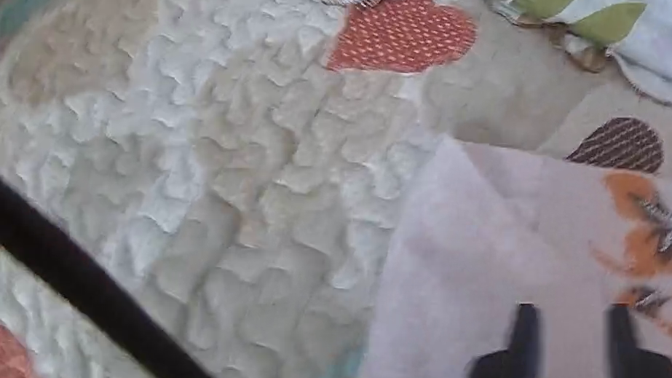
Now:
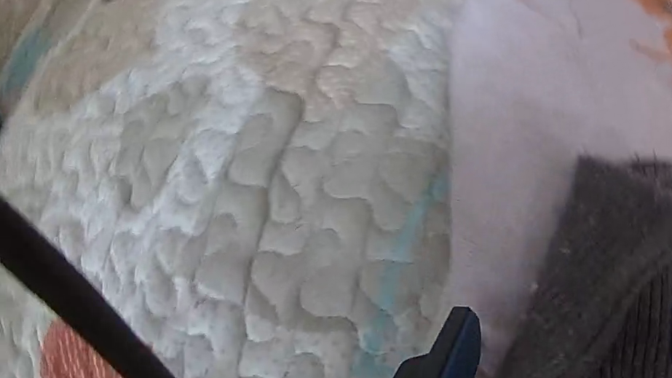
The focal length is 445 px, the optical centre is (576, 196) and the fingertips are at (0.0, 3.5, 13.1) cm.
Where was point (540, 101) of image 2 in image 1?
[471, 295]
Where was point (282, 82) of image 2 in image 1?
[226, 190]
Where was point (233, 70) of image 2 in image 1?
[184, 153]
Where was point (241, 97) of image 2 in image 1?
[183, 193]
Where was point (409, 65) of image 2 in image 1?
[354, 212]
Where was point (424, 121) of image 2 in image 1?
[353, 284]
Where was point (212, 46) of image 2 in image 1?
[175, 106]
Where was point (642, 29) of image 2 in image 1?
[604, 228]
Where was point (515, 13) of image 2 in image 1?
[475, 185]
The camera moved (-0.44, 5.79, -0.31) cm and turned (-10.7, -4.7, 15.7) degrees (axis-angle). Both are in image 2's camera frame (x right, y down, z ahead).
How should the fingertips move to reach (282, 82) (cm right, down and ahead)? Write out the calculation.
In image 1: (226, 190)
Lens distortion: too large to triangulate
Depth ≈ 16.2 cm
Right of the camera ≈ -13.1 cm
Down from the camera ≈ -5.1 cm
Offset = (right, down, depth) - fingertips = (-13.1, -5.1, 16.2) - (0.0, 3.5, 13.1) = (-13.1, -8.6, 3.1) cm
Between the fingers? no
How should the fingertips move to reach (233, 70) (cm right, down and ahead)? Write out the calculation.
In image 1: (184, 153)
Lens distortion: too large to triangulate
Depth ≈ 15.6 cm
Right of the camera ≈ -16.0 cm
Down from the camera ≈ -5.9 cm
Offset = (right, down, depth) - fingertips = (-16.0, -5.9, 15.6) - (0.0, 3.5, 13.1) = (-16.0, -9.4, 2.5) cm
Between the fingers? no
